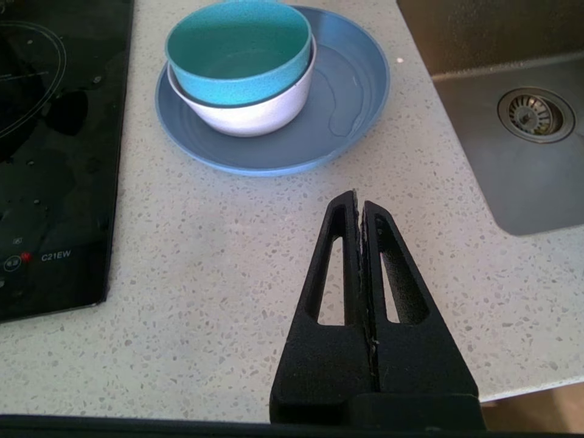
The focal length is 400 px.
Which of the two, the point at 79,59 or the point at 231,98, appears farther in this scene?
the point at 79,59

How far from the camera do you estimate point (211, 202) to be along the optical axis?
331 mm

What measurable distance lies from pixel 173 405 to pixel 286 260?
0.122 m

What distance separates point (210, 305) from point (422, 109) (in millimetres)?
249

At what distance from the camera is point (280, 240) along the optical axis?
30.6cm

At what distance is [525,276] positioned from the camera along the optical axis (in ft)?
0.887

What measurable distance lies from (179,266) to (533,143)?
0.556 m

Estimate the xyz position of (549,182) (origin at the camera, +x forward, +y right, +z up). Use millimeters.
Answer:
(549, 374, 54)

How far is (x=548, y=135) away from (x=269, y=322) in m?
0.557

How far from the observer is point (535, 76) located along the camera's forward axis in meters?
0.650

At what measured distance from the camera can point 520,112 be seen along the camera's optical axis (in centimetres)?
61.8

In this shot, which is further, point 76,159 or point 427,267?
point 76,159

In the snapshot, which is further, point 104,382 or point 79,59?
point 79,59

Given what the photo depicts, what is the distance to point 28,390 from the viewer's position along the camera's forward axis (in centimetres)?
27.4

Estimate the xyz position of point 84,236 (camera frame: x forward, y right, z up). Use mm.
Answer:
(328, -166, -14)

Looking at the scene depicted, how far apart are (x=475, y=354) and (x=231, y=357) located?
161 mm

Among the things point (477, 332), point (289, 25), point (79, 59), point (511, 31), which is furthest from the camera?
point (511, 31)

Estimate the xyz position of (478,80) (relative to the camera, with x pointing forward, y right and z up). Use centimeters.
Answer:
(65.9, 31.9, 23.7)

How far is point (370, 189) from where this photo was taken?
31.9 cm

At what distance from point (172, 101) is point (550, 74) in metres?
0.634

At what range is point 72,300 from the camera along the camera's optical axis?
0.981 ft

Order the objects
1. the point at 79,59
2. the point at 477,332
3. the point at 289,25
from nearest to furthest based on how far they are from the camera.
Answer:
the point at 477,332
the point at 289,25
the point at 79,59

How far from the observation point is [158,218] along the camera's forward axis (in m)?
0.330
